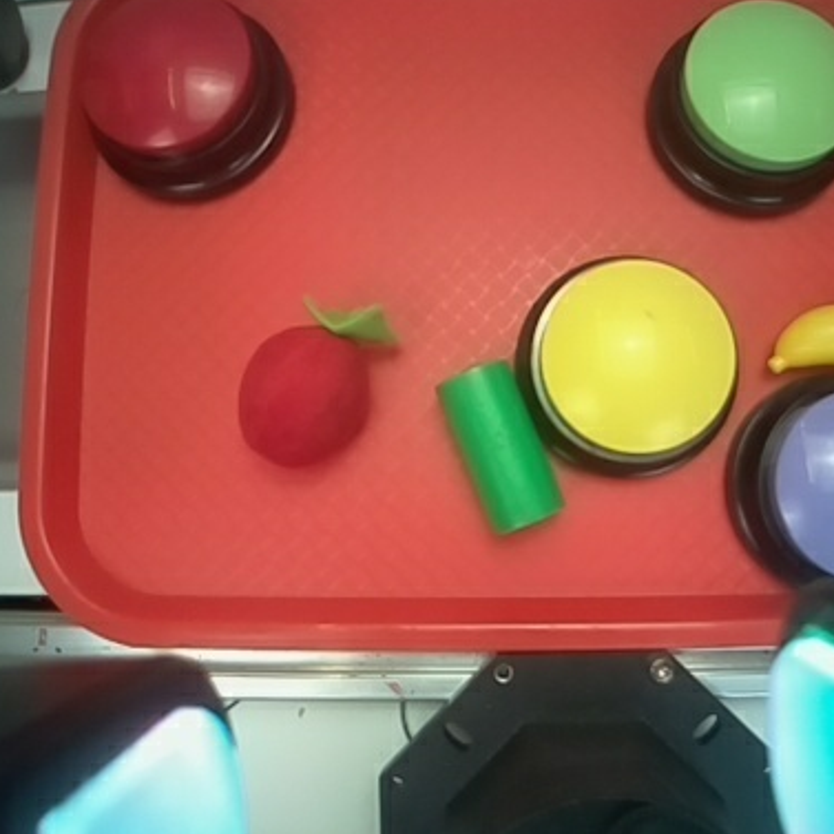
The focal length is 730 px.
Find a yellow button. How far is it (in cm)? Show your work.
Pixel: (631, 355)
Edges: (532, 357), (735, 357)
Size in the image = 735 − 532 = 203 px
Physical size ≈ 7.3 cm
Distance from the camera = focal length × physical size ÷ size in the image = 730 × 7.3 ÷ 203 = 26.3 cm
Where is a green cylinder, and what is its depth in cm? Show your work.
Pixel: (498, 450)
Edges: (468, 371), (534, 526)
Size in the image = √((534 − 468)² + (526 − 371)²) = 168 px
Physical size ≈ 6.1 cm
Distance from the camera = focal length × physical size ÷ size in the image = 730 × 6.1 ÷ 168 = 26.5 cm
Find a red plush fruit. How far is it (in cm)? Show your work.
Pixel: (306, 397)
Edges: (276, 463), (331, 337)
Size in the image = √((331 − 276)² + (463 − 337)²) = 137 px
Physical size ≈ 5.0 cm
Distance from the camera = focal length × physical size ÷ size in the image = 730 × 5.0 ÷ 137 = 26.6 cm
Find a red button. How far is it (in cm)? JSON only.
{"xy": [175, 78], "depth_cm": 26.8}
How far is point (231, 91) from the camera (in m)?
0.272
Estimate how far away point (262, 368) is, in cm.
25.9
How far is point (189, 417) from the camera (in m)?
0.284
